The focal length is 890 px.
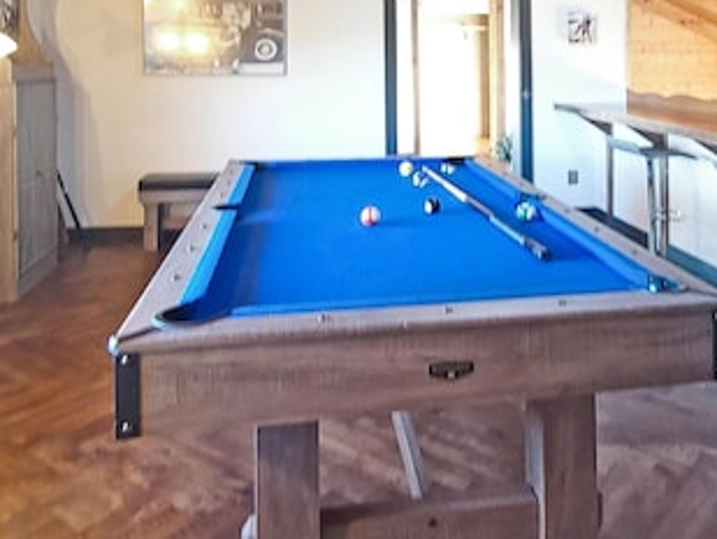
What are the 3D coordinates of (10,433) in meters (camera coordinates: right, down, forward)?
(-1.18, 0.56, 3.14)

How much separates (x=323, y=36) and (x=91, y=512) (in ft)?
15.2

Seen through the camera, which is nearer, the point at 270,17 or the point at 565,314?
the point at 565,314

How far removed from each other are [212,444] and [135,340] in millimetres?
1539

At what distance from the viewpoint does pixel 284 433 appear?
182 centimetres

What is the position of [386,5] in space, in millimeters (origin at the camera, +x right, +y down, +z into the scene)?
(213, -1939, 6518)

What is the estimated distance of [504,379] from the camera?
63.8 inches

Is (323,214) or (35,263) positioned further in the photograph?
(35,263)

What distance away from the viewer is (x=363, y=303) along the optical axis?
169 cm

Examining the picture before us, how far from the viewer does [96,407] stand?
11.0 ft

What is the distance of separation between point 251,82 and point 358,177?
10.00 ft

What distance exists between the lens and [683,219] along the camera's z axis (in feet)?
16.3

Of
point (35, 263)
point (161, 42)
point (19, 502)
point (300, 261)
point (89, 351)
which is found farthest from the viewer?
point (161, 42)

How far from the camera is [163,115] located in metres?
6.43

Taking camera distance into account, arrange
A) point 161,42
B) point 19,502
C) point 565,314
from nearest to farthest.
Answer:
1. point 565,314
2. point 19,502
3. point 161,42

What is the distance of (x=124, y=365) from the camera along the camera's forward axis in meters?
1.50

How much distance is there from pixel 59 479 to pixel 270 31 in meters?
4.34

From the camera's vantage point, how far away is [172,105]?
253 inches

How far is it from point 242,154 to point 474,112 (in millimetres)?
5448

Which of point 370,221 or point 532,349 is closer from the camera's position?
point 532,349

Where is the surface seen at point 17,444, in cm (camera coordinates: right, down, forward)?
(-112, 58, 304)

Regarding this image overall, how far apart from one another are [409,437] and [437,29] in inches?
355

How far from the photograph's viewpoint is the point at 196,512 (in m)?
2.53
